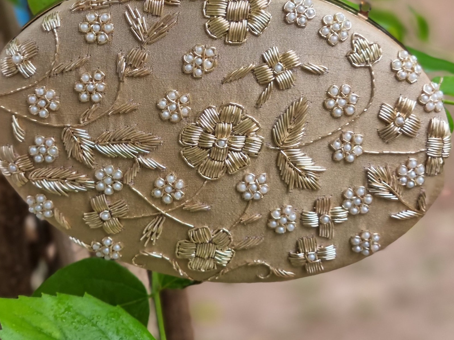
How long does the embroidered leaf motif at (60, 180) measure from end to end in cm?

2.9cm

Quick one: is the embroidered flower motif at (220, 141) under 7.5cm wide? Write 1 for yes and 0 for no.

1

Would you mind estimating how wide the embroidered leaf motif at (60, 180) is in cm?

1.2cm

